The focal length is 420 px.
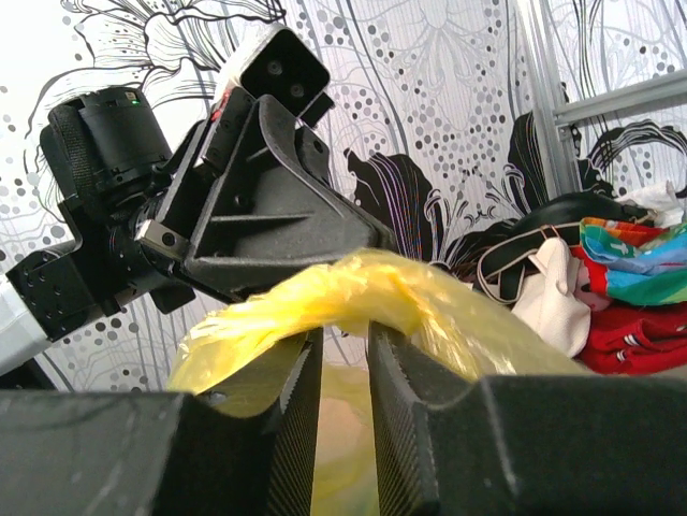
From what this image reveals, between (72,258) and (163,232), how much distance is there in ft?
0.376

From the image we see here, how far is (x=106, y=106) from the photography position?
0.772ft

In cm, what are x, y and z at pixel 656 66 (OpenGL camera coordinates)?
(45.8, 29.0, -60.5)

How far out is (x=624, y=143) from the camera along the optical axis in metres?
0.691

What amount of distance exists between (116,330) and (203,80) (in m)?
0.412

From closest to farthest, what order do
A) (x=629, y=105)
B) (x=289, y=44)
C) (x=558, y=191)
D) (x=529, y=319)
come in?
(x=289, y=44)
(x=529, y=319)
(x=629, y=105)
(x=558, y=191)

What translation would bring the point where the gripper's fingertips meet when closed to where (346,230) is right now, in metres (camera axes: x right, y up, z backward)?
(0.001, 0.031, -0.006)

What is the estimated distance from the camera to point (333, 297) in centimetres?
11.8

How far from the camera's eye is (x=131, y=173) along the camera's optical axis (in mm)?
239

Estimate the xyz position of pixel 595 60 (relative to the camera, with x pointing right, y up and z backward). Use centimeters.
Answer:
(41.8, 33.9, -68.7)

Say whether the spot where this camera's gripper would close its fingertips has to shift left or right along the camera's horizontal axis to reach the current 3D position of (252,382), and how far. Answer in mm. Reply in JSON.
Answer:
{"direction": "left", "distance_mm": 18}

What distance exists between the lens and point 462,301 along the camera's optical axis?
12.8cm

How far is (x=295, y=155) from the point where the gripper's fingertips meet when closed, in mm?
82

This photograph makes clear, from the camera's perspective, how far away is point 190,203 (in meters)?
0.196

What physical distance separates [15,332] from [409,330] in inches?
12.89

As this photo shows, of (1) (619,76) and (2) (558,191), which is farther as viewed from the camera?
(2) (558,191)

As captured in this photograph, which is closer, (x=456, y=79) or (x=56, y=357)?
(x=56, y=357)

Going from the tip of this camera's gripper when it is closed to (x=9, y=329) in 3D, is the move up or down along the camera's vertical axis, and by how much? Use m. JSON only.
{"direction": "down", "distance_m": 0.031}

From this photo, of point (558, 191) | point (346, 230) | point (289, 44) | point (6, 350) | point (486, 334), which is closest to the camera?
point (486, 334)

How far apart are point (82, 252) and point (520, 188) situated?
776 millimetres

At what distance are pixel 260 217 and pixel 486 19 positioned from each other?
77.0 centimetres

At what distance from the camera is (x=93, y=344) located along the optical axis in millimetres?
645

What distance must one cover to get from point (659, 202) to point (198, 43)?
2.493ft

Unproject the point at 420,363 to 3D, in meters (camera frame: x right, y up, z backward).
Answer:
(0.017, -0.022, -0.092)

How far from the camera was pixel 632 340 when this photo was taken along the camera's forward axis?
489mm

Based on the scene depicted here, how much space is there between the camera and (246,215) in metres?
0.179
